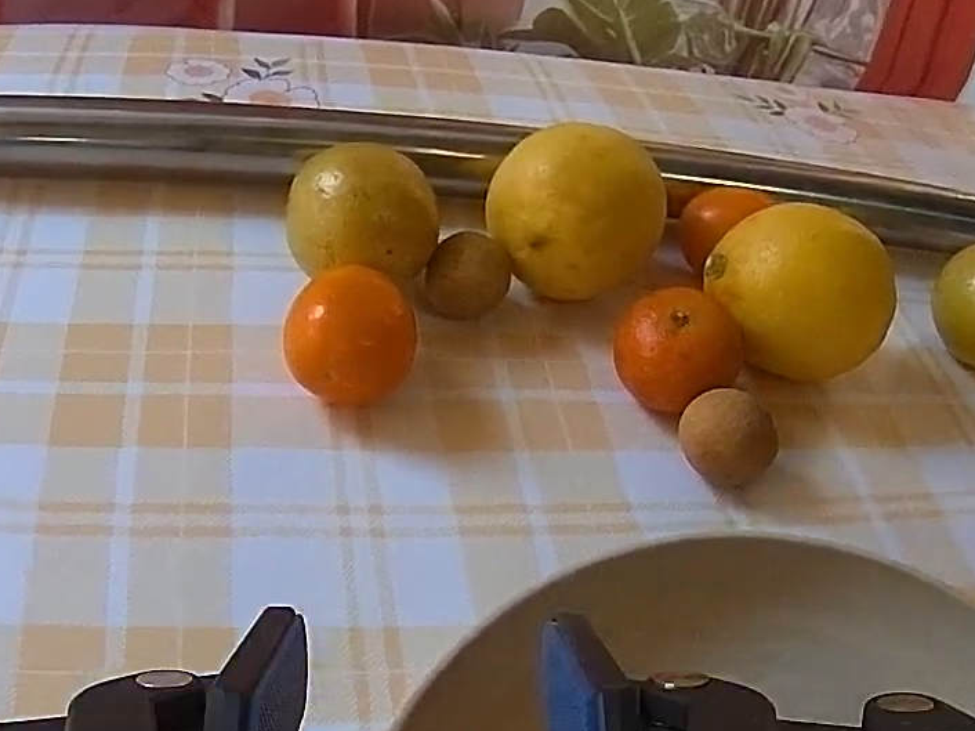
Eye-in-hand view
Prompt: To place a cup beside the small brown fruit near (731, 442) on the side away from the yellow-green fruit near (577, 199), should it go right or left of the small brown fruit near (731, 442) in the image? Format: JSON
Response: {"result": "right"}

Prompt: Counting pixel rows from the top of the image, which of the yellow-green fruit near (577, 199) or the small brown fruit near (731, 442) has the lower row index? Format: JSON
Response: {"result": "the yellow-green fruit"}

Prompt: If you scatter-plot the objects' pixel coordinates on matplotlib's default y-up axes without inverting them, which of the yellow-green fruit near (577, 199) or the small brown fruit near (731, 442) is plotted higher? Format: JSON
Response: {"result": "the small brown fruit"}

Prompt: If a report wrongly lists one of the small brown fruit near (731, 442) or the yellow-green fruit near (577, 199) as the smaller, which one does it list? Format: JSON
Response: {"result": "the yellow-green fruit"}

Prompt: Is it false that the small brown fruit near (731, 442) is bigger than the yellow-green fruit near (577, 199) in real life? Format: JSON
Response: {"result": "yes"}

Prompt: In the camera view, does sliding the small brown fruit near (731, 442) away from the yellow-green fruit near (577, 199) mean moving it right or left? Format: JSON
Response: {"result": "right"}

